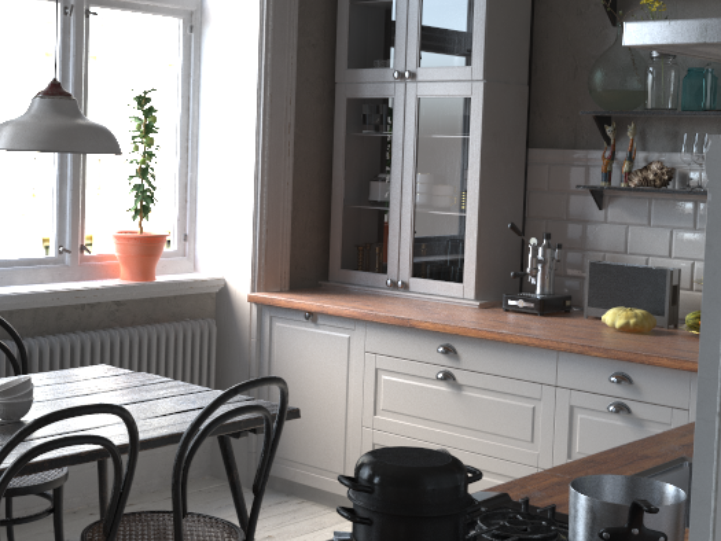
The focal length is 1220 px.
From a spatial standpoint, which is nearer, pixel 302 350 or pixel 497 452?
pixel 497 452

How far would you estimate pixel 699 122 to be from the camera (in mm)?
4832

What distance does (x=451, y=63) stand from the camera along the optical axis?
16.7 ft

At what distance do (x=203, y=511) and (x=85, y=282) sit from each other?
1.05 m

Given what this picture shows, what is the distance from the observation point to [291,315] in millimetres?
5109

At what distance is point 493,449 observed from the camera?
4.50 m

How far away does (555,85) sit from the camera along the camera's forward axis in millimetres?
5228

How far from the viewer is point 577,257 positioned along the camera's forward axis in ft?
16.9

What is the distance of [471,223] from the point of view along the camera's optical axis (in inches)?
199

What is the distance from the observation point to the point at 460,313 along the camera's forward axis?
4.84 metres

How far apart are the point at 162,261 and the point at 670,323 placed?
2164 mm

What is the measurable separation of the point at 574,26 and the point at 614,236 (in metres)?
0.91

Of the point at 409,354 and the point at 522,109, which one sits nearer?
the point at 409,354

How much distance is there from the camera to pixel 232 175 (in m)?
5.31

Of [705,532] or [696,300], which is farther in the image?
[696,300]

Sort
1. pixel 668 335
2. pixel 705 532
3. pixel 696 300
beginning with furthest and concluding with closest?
1. pixel 696 300
2. pixel 668 335
3. pixel 705 532

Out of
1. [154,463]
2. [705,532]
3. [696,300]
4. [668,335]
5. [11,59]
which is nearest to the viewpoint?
[705,532]

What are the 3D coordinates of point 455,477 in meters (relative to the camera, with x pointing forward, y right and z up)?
(1.79, 0.14, -0.30)

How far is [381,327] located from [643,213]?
1156 millimetres

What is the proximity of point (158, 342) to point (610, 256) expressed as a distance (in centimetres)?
190

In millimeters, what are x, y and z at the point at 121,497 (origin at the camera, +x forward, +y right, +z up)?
(2848, -561, -533)

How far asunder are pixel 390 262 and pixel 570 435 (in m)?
1.33

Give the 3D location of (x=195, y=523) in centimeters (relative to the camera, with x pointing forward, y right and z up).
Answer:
(337, -46, -70)
